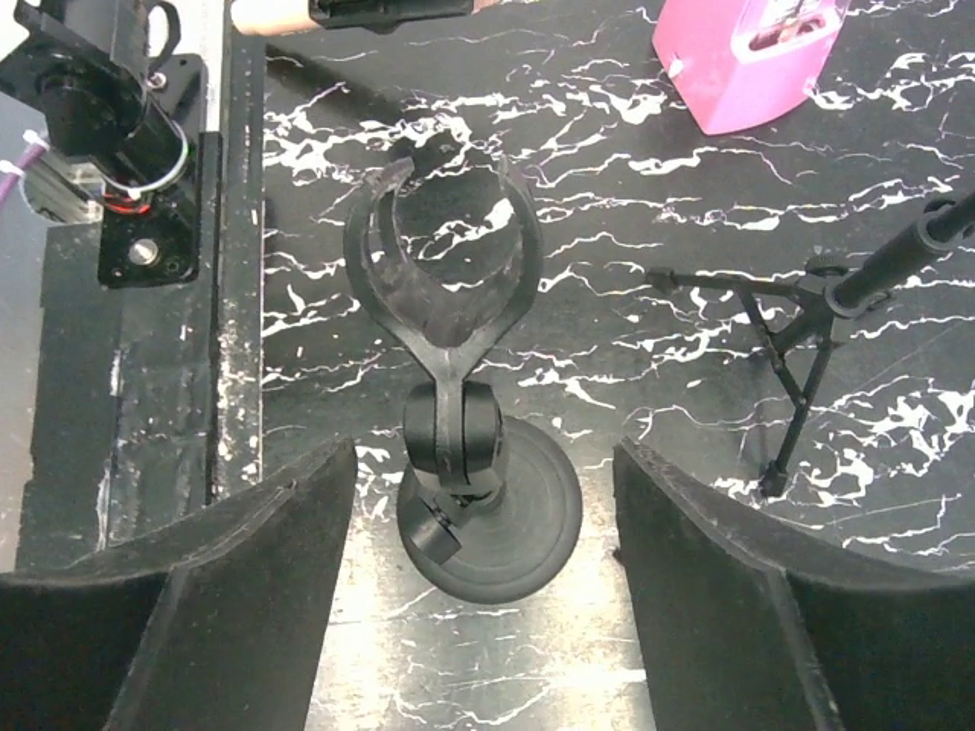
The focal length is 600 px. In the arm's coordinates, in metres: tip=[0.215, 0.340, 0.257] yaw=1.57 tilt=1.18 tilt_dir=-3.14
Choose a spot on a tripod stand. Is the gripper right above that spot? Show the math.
Tripod stand: at (834, 296)
Spot straight below the gripper: (482, 450)
Offset right in the picture ~ 0.181 m
Offset up in the picture ~ 0.108 m
Picture right, in the arm's axes = (cos(yaw), sin(yaw)) = (cos(1.57), sin(1.57)) = (0.001, 1.000)
Picture up, in the arm's axes = (-sin(yaw), cos(yaw)) = (-1.000, 0.001)
Move = offset right * picture right + offset up * picture up = 0.181 * (0.001, 1.000) + 0.108 * (-1.000, 0.001) = (-0.108, 0.181) m
Target = tip + move = (0.215, 0.340) + (-0.108, 0.181) = (0.107, 0.521) m
Distance to move = sqrt((-0.108)**2 + 0.181**2) = 0.211 m
Lined up (within 0.02 m)? 0.211 >= 0.02, so no
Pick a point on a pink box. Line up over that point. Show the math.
Pink box: at (742, 60)
Spot straight below the gripper: (482, 450)
Offset right in the picture ~ 0.167 m
Offset up in the picture ~ 0.292 m
Picture right, in the arm's axes = (cos(yaw), sin(yaw)) = (cos(1.57), sin(1.57)) = (0.001, 1.000)
Picture up, in the arm's axes = (-sin(yaw), cos(yaw)) = (-1.000, 0.001)
Move = offset right * picture right + offset up * picture up = 0.167 * (0.001, 1.000) + 0.292 * (-1.000, 0.001) = (-0.292, 0.167) m
Target = tip + move = (0.215, 0.340) + (-0.292, 0.167) = (-0.077, 0.507) m
Distance to move = sqrt((-0.292)**2 + 0.167**2) = 0.336 m
Lined up to begin with (within 0.02 m)? 0.336 >= 0.02, so no
